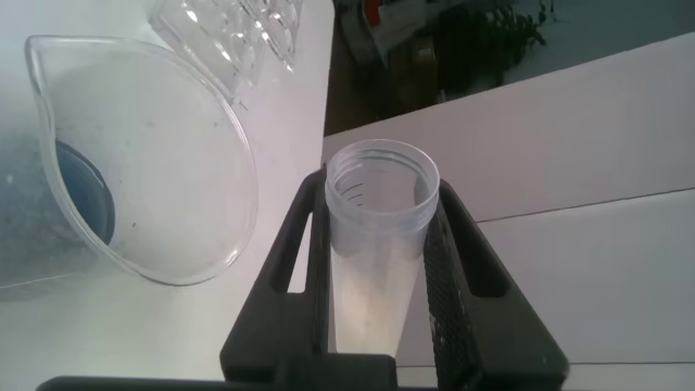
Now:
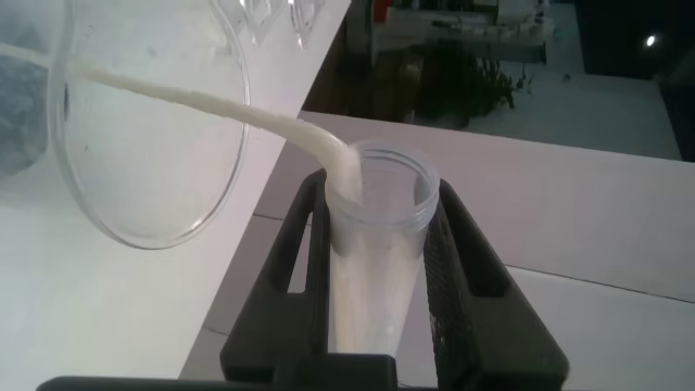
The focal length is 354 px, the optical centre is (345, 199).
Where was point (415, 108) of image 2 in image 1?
[442, 87]
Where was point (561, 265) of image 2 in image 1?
[664, 179]
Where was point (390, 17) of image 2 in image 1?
[384, 15]
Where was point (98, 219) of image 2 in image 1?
[165, 282]
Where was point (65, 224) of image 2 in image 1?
[139, 293]
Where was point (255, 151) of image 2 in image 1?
[289, 180]
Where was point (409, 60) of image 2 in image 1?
[418, 45]
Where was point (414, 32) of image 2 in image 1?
[412, 17]
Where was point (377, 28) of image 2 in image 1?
[376, 31]
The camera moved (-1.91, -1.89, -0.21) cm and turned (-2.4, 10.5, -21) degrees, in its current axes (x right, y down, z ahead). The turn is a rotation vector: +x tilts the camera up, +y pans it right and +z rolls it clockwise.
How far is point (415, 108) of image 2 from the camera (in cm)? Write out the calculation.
In image 1: (442, 87)
Lens distortion: small
Without the rotation = (442, 87) rotated by (2.4, -10.5, 21) degrees = (412, 105)
Parallax in x = 412 − 415 = -3 px, too small to triangulate
Depth by eye ≈ 344.8 cm
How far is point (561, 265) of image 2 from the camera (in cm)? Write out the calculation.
In image 1: (664, 179)
Lens distortion: small
Without the rotation = (664, 179) rotated by (2.4, -10.5, 21) degrees = (553, 258)
Parallax in x = 553 − 561 = -8 px, too small to triangulate
Depth by eye ≈ 97.8 cm
